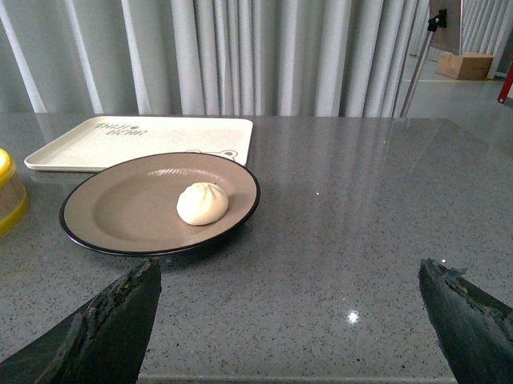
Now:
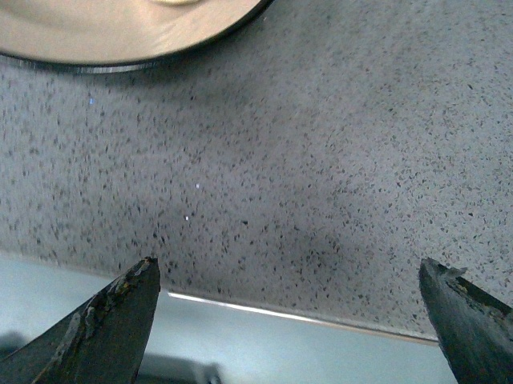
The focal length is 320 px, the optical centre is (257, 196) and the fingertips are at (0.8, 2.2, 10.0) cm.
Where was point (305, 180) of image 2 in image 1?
[298, 298]
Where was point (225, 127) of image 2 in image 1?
[242, 280]
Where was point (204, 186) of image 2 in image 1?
[236, 312]
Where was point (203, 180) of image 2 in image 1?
[234, 309]
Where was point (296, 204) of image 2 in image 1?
[296, 313]
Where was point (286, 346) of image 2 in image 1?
out of view
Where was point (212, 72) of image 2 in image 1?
[229, 255]
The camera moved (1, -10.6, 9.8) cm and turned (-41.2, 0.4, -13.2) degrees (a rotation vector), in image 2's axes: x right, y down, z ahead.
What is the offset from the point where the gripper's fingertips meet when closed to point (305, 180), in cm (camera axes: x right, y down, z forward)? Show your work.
In image 1: (298, 298)
Lens distortion: small
Without the rotation = (298, 298) rotated by (41.2, -0.4, 13.2) degrees = (300, 66)
Parallax in y = 66 - 180 = -114 px
Pixels from centre = 66 - 196 = -130 px
Depth = (focal length * move down - pixels from centre * move ahead) / parallax = (320 * (-10.6) - (-130) * 9.8) / (-114) = (-3392 - (-1274)) / (-114) = -2118 / (-114) = 18.6 cm
Right of the camera = (x - centre x) * depth / focal length = (305 - 257) * 18.6 / 320 = 2.8 cm
Down from the camera = (y - centre y) * depth / focal length = (180 - 196) * 18.6 / 320 = -0.9 cm
From the fingertips = (right, down, depth) - fingertips = (2.8, -0.9, 18.6) - (0.8, 2.2, 10.0) = (2.0, -3.1, 8.6) cm
Would the fingertips close on that exact spot? no
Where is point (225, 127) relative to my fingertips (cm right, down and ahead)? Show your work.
In image 1: (242, 280)
Lens distortion: small
Without the rotation = (242, 280) rotated by (41.2, -0.4, 13.2) degrees = (247, 32)
Parallax in y = 32 - 127 = -95 px
Pixels from centre = 32 - 196 = -164 px
Depth = (focal length * move down - pixels from centre * move ahead) / parallax = (320 * (-10.6) - (-164) * 9.8) / (-95) = (-3392 - (-1607.2)) / (-95) = -1784.8 / (-95) = 18.8 cm
Right of the camera = (x - centre x) * depth / focal length = (225 - 257) * 18.8 / 320 = -1.9 cm
Down from the camera = (y - centre y) * depth / focal length = (127 - 196) * 18.8 / 320 = -4.1 cm
From the fingertips = (right, down, depth) - fingertips = (-1.9, -4.1, 18.8) - (0.8, 2.2, 10.0) = (-2.7, -6.3, 8.8) cm
Would the fingertips close on that exact spot? no
